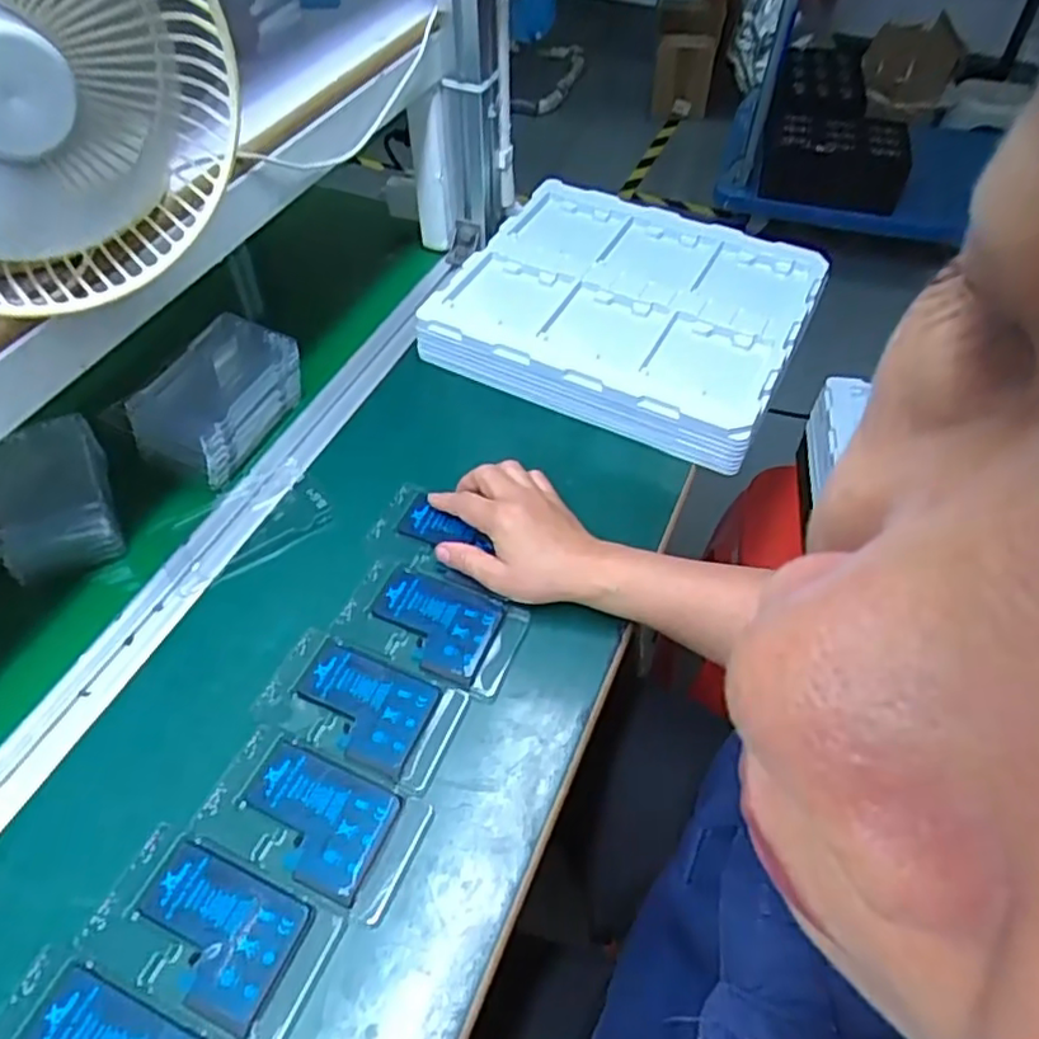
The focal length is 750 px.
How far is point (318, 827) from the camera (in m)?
0.45
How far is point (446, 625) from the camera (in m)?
0.53
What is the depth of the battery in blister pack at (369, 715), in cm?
50.0
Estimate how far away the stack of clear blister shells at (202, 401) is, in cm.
62.5
